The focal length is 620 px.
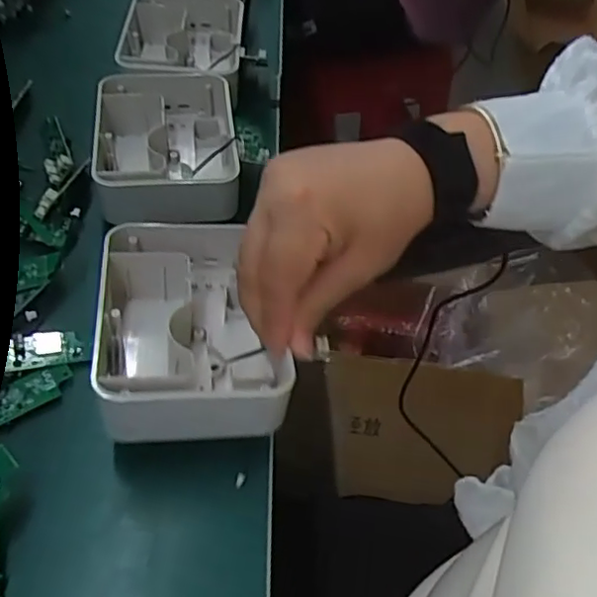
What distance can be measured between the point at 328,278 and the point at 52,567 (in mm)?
197

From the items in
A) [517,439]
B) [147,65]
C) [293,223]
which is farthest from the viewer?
[147,65]

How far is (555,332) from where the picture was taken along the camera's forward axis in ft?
2.667

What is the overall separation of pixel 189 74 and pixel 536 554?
41.3 centimetres

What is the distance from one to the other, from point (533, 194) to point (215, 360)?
0.640 ft

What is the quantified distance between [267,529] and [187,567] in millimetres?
43

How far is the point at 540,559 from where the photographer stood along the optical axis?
23.3 cm

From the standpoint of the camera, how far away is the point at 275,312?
0.310m

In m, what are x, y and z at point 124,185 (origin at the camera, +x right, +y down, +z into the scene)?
(-0.115, -0.075, 0.409)

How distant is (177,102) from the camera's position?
506 millimetres

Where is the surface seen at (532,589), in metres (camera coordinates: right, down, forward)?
(0.086, 0.108, 0.229)

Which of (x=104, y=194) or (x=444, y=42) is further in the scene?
(x=444, y=42)

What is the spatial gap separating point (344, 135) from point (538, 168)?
1381mm

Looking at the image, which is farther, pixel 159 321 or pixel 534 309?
pixel 534 309

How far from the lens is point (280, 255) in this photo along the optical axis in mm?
293

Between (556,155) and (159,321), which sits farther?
(159,321)

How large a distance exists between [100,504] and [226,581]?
7.7 cm

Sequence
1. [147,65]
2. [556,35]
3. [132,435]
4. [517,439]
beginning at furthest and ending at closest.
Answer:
[556,35]
[147,65]
[517,439]
[132,435]

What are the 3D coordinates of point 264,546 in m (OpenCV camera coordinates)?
(-0.017, 0.125, 0.313)

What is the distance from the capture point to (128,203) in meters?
0.419

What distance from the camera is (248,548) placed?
1.025 feet

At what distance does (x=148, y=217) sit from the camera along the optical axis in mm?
431

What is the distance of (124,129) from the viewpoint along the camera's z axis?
0.492 meters
